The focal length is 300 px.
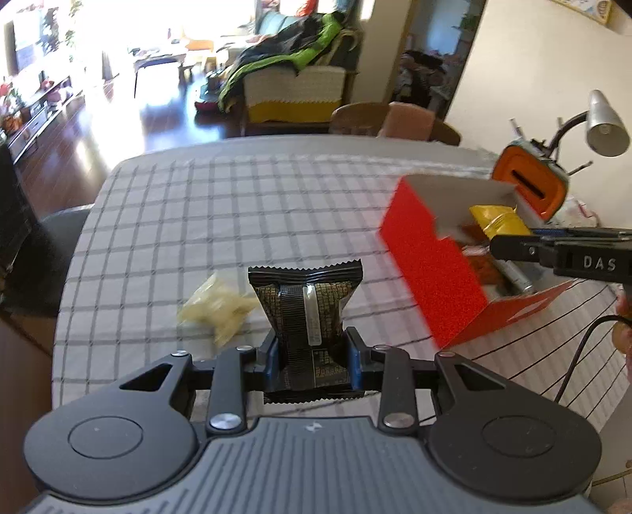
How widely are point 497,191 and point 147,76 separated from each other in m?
3.831

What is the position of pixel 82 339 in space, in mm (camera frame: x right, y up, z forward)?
(-271, -88, 263)

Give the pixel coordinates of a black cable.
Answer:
[577, 356]

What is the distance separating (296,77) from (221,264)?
1.709 m

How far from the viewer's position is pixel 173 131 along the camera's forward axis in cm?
209.5

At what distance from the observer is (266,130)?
1.905m

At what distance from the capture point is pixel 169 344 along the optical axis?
0.287 metres

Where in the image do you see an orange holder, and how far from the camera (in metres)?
(531,182), 0.515 metres

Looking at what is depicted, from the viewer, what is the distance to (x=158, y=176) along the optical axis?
45.9 cm

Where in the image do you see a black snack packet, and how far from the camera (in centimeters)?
(306, 305), 12.9 centimeters

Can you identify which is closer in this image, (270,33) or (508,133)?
(508,133)

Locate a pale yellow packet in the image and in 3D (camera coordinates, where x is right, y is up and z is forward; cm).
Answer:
[215,308], at (-9.5, -4.3, 27.7)

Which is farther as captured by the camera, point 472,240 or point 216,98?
point 216,98

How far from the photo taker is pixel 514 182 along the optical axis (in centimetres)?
55.2

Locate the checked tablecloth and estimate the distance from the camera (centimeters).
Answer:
(198, 222), 40.4 centimeters

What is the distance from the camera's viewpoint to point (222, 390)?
0.240 feet

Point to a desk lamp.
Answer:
[604,123]

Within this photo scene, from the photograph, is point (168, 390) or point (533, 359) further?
point (533, 359)

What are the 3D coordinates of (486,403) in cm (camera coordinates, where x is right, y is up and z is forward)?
(4.4, -3.5, 6.0)

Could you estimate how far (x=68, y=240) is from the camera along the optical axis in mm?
677

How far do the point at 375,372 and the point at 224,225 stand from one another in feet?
1.173

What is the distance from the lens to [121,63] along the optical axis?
9.077 ft

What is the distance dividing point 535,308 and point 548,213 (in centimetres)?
31.7
